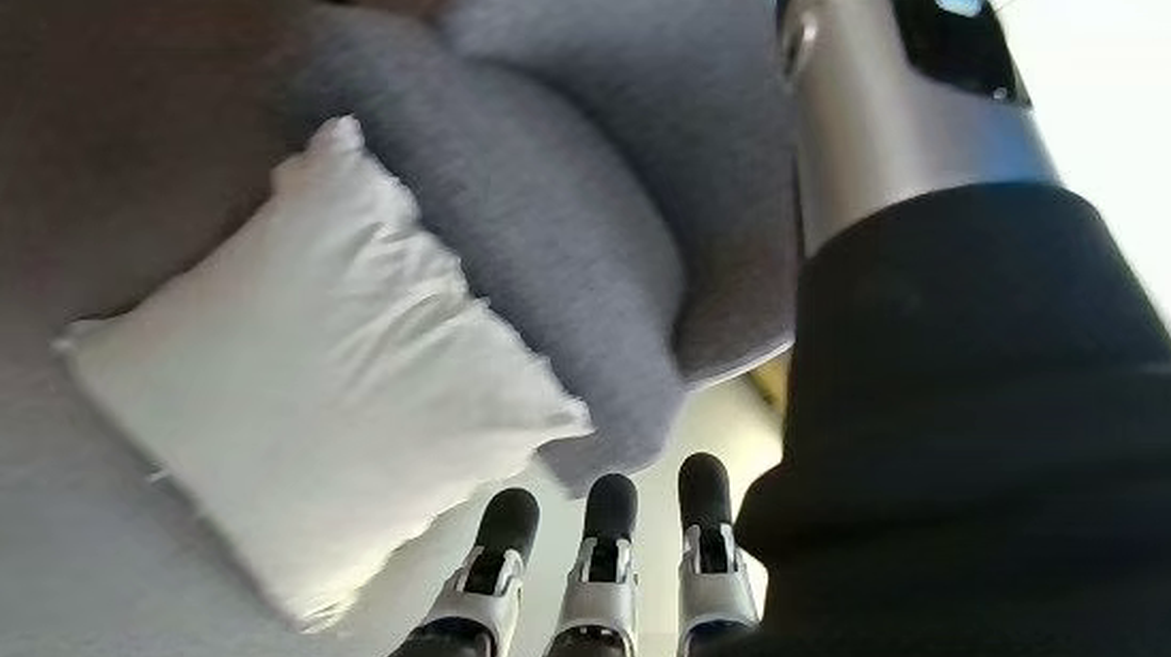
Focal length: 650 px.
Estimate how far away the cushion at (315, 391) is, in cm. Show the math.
Actual size ≈ 31.9 cm
Endpoints: (188, 494), (460, 274)
Apparent size = sqrt((460 - 188)^2 + (494 - 274)^2) = 350 px
Distance = focal length * actual size / apparent size = 650 * 31.9 / 350 = 59.2 cm
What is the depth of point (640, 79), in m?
1.094
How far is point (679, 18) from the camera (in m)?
1.048
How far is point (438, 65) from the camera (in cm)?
76.1
